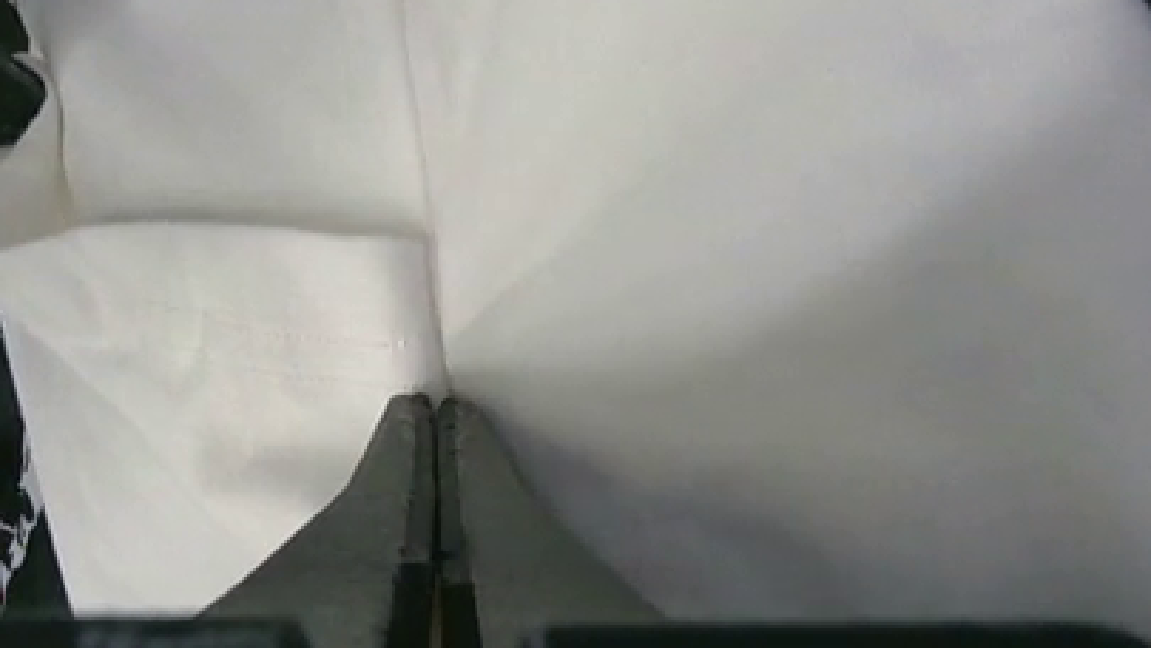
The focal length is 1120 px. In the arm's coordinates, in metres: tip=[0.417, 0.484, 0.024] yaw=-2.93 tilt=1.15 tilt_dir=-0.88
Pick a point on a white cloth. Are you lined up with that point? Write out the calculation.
White cloth: pixel (561, 21)
Going straight down, the gripper lands at: (440, 421)
Offset right in the image ≈ 0.023 m
Offset up in the image ≈ 0.049 m
Image right, in the arm's axes = (cos(yaw), sin(yaw)) = (cos(-2.93), sin(-2.93)) = (-0.978, -0.210)
Image up, in the arm's axes = (-sin(yaw), cos(yaw)) = (0.210, -0.978)
Move = offset right × image right + offset up × image up = 0.023 × (-0.978, -0.210) + 0.049 × (0.210, -0.978) = (-0.012, -0.053) m
Target = tip + move = (0.417, 0.484) + (-0.012, -0.053) = (0.405, 0.431) m
Distance to move = √((-0.012)² + (-0.053)²) = 0.054 m
Lined up (within 0.02 m)? 0.054 ≥ 0.02, so no
